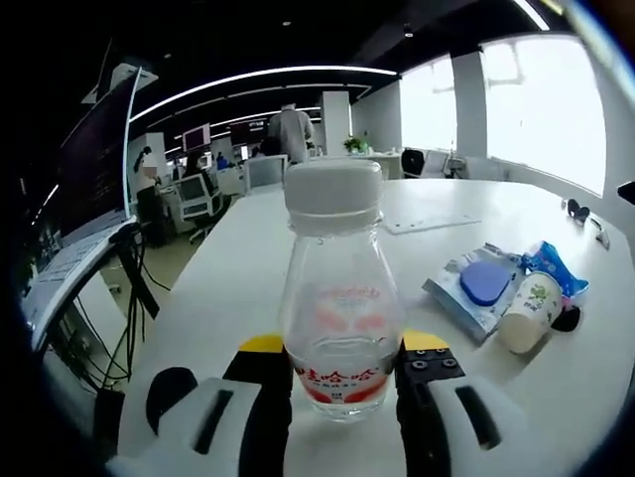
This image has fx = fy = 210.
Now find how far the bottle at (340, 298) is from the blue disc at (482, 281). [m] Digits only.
0.277

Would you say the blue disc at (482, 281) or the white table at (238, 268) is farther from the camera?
white table

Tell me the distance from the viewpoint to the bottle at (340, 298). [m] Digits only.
0.066

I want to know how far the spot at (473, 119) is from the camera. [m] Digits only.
2.077

